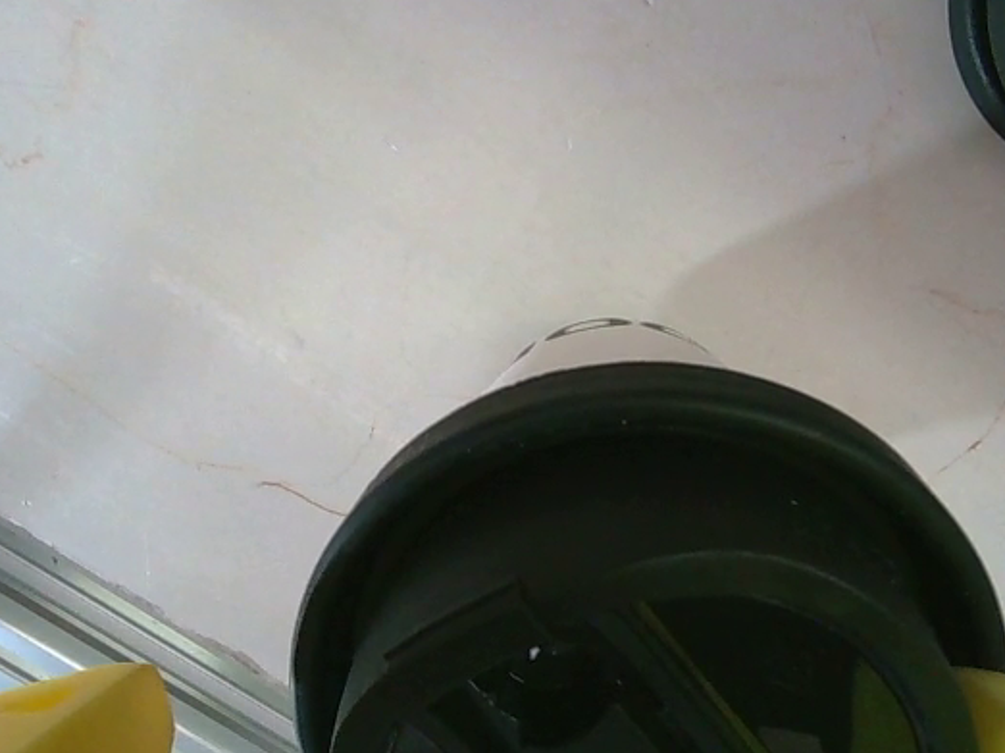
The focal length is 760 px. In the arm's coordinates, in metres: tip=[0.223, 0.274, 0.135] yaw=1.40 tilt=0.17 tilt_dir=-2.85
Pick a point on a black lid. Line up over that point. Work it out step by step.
Black lid: at (644, 626)
Spot straight below the gripper: (544, 703)
Error right in the image ≈ 0.011 m
Error up in the image ≈ 0.020 m
Image right, in the arm's axes = (cos(yaw), sin(yaw)) = (cos(1.40), sin(1.40)) = (0.170, 0.985)
Image up, in the arm's axes = (-sin(yaw), cos(yaw)) = (-0.985, 0.170)
Move = error right × image right + error up × image up = 0.011 × (0.170, 0.985) + 0.020 × (-0.985, 0.170) = (-0.018, 0.014) m
New position = tip + move = (0.223, 0.274) + (-0.018, 0.014) = (0.205, 0.288) m
Length of the move = √((-0.018)² + 0.014²) = 0.023 m
Lined up before the move (within 0.02 m)? 0.023 ≥ 0.02, so no
